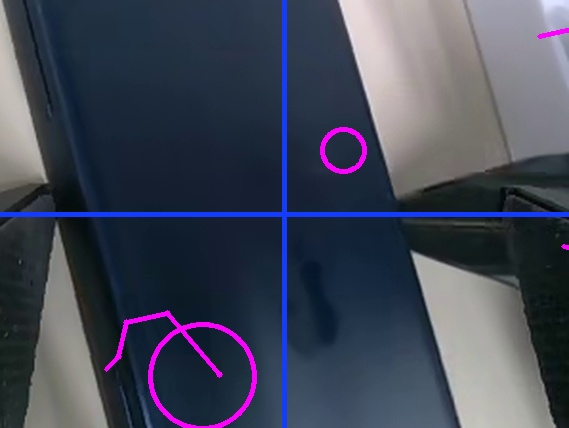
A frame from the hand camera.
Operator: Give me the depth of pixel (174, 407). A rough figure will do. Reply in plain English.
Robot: 10cm from the camera.
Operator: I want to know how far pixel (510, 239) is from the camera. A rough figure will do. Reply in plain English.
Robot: Looks like 11cm.
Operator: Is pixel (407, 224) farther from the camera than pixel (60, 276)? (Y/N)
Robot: Y
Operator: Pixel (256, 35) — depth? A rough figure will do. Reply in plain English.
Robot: The camera is 13cm from pixel (256, 35).
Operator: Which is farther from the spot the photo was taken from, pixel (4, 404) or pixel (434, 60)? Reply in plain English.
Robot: I think pixel (434, 60).
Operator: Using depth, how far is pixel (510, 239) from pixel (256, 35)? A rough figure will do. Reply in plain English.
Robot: Just about 5cm.
